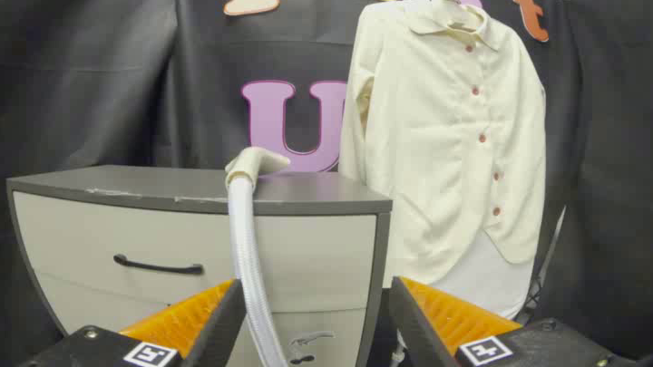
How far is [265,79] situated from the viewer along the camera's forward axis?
2.361ft

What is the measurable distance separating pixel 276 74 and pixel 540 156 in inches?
26.24

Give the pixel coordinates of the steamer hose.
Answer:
(253, 294)

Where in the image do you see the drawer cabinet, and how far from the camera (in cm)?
[199,258], 28.9 cm

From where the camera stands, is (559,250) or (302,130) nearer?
(302,130)

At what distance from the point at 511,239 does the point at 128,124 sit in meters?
0.897

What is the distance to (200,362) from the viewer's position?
0.075 meters

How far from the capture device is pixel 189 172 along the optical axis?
50.9 centimetres

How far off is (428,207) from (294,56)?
563 mm

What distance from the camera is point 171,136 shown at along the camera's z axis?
0.684 meters

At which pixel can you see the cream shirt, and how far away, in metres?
(453, 131), 0.456 metres

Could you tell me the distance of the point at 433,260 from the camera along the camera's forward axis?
1.477 ft

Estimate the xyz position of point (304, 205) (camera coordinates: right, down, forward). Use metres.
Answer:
(-0.022, 0.025, 0.288)

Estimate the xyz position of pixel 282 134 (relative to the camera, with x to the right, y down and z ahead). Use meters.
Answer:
(-0.114, -0.145, 0.755)

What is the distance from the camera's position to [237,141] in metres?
0.749

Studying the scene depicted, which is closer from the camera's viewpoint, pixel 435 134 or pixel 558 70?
pixel 435 134

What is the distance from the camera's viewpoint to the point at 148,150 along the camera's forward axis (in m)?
0.685

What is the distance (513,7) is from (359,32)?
3.015 feet

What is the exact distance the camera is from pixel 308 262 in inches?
12.06

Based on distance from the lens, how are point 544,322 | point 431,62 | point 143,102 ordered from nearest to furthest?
point 544,322 → point 431,62 → point 143,102
